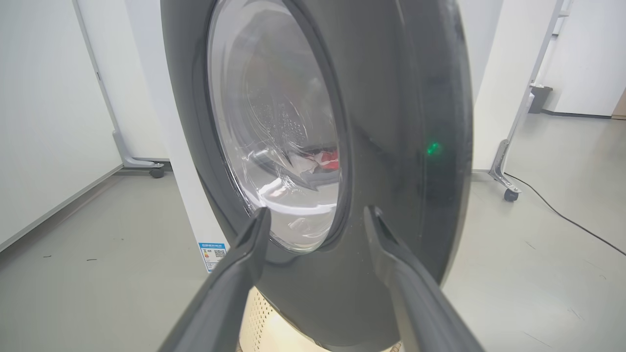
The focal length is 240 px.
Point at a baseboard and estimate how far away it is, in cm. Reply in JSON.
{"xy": [546, 111], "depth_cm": 249.5}
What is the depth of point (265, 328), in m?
0.52
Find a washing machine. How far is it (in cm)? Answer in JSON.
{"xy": [359, 113], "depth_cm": 11.8}
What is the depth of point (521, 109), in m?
0.94
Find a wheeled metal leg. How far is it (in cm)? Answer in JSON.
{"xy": [496, 174], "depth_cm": 108.2}
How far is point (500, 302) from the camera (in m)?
0.59
